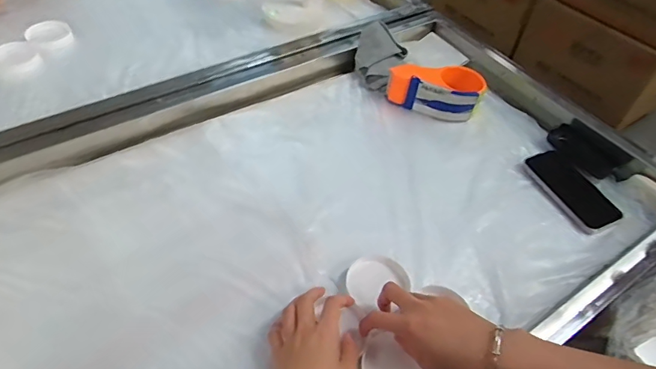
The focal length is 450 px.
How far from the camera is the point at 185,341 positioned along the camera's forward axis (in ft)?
1.639

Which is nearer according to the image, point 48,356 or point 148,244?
point 48,356

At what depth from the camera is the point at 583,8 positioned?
173.2cm

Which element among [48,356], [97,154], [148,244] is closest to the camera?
[48,356]

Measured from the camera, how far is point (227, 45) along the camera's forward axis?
0.882 m

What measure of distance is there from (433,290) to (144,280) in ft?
1.142

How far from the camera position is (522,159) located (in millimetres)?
717

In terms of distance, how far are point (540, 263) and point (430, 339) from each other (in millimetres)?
246

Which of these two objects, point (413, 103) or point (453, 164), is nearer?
point (453, 164)

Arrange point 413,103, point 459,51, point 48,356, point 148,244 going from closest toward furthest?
point 48,356 → point 148,244 → point 413,103 → point 459,51

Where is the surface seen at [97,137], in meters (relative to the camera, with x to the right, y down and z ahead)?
(-0.334, -0.068, 0.653)

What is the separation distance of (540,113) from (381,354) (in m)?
0.589

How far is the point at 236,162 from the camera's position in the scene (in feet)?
2.211

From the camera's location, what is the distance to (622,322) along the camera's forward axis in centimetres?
47.1

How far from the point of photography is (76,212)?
1.937 feet

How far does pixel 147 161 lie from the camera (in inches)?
25.81

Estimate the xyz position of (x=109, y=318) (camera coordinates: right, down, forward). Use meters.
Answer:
(-0.248, 0.151, 0.510)

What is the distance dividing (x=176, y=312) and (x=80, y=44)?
610 millimetres

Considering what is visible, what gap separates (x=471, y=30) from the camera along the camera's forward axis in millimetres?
2250

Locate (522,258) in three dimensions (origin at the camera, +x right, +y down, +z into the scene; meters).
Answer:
(0.258, 0.099, 0.599)

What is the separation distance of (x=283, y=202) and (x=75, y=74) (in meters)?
0.471

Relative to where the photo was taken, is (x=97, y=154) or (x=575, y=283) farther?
(x=97, y=154)

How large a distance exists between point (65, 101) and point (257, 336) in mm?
525
